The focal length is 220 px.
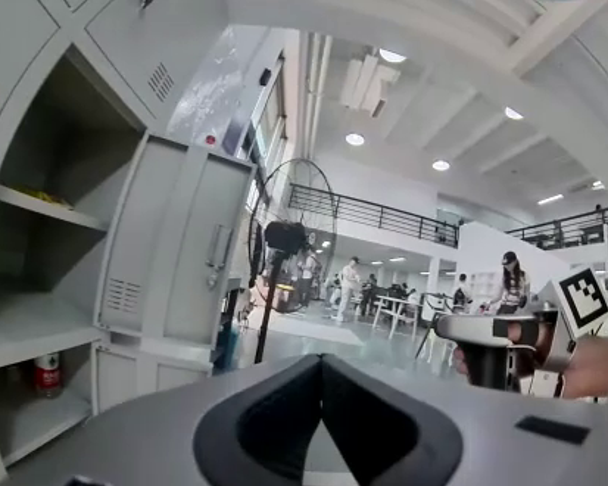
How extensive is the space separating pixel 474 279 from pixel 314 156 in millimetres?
5888

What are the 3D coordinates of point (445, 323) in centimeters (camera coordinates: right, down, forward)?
(15.4, 8.8, 20.8)

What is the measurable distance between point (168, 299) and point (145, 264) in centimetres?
8.7

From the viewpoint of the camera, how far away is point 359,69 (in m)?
3.807

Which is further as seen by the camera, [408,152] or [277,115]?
[408,152]

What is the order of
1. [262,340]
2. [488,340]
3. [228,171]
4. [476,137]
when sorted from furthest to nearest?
[476,137] → [262,340] → [228,171] → [488,340]

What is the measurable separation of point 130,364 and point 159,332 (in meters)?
0.104

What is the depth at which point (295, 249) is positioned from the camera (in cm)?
115.0

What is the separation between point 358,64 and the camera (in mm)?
3668

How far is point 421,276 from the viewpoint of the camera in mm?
5752

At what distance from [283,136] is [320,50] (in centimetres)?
257.1

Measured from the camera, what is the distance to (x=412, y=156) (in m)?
5.817

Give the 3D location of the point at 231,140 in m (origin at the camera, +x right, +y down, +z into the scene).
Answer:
(-0.644, -0.908, 1.836)

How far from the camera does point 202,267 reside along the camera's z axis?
1.456 ft

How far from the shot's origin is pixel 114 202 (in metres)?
0.407

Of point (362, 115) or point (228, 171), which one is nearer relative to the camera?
point (228, 171)

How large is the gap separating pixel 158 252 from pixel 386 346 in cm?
350.2

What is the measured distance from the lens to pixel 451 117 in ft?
13.554

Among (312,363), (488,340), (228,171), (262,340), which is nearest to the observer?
(312,363)

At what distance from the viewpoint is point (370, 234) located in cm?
583.3

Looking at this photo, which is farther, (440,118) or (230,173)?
(440,118)

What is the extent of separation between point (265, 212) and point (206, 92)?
4.290 metres

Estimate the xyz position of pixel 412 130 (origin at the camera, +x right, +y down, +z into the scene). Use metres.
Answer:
(2.799, -2.957, 5.049)
